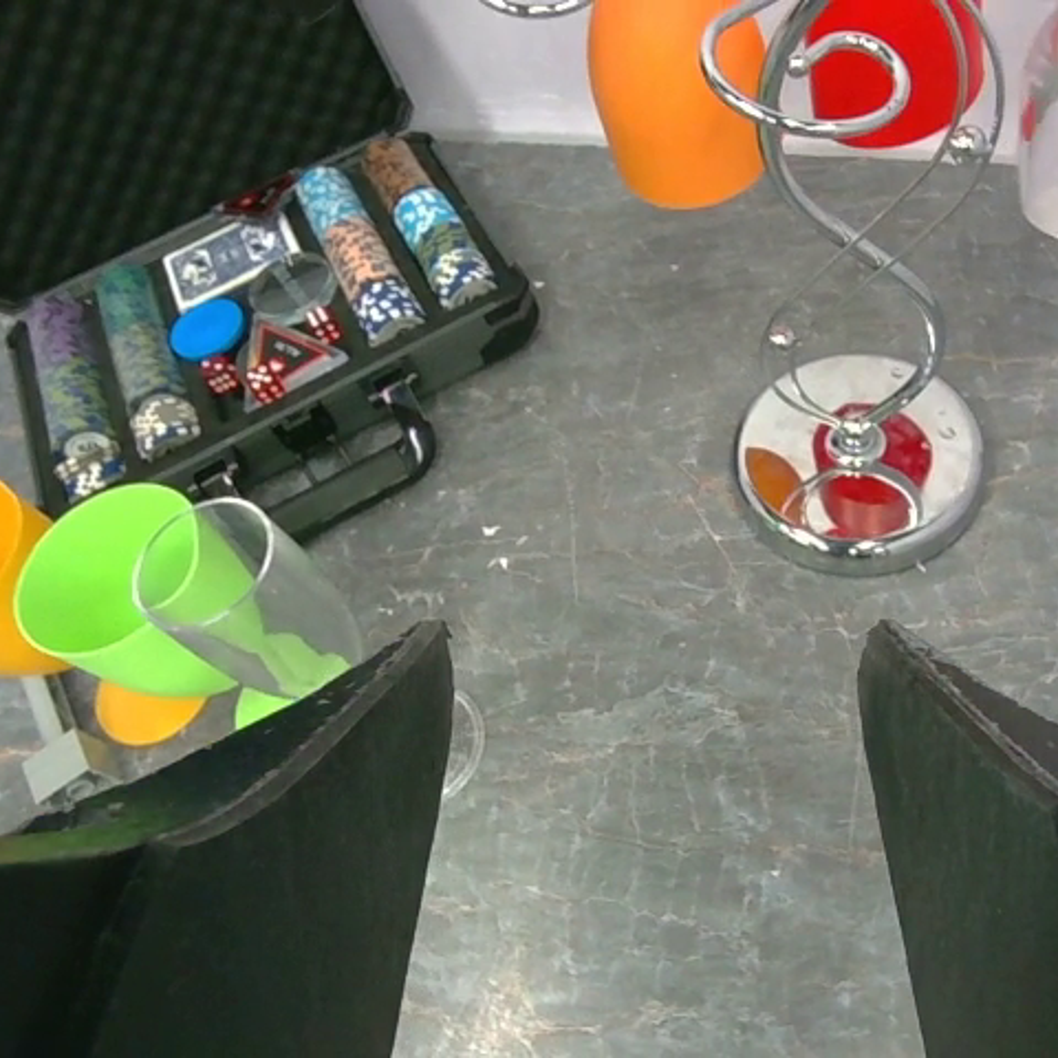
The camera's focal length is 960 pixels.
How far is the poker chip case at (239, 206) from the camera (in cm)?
67.2
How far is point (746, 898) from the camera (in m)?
0.450
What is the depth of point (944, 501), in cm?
51.9
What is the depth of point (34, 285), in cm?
67.7
